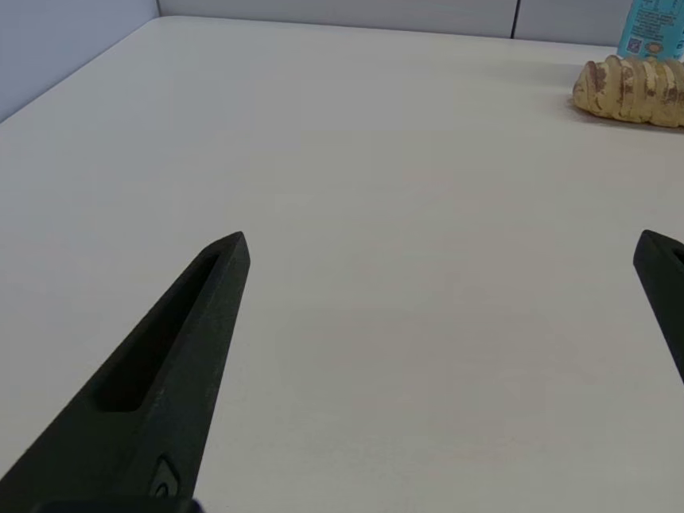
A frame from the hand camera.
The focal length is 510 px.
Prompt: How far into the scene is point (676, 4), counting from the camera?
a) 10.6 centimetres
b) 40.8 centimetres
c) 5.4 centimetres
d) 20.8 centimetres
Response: b) 40.8 centimetres

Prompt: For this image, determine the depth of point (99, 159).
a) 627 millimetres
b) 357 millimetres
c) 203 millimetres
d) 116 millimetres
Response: b) 357 millimetres

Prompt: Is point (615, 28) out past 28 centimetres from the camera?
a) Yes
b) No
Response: a) Yes

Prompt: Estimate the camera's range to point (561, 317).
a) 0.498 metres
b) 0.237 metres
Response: b) 0.237 metres

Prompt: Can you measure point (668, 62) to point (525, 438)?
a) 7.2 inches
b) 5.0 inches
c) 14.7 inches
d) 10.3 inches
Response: c) 14.7 inches

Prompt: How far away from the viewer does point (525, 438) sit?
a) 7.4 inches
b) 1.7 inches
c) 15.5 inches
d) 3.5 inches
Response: a) 7.4 inches

